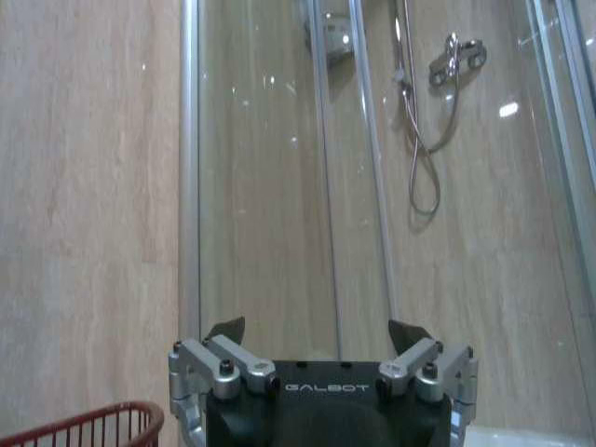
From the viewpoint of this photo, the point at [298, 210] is 641 millimeters away.
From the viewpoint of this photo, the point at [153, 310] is 676 millimeters away.
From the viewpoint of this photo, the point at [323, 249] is 598 millimeters away.
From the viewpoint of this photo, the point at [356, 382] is 141 millimeters away.
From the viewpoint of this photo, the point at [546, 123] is 1068 millimeters away.
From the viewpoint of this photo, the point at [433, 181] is 1290 millimeters away.
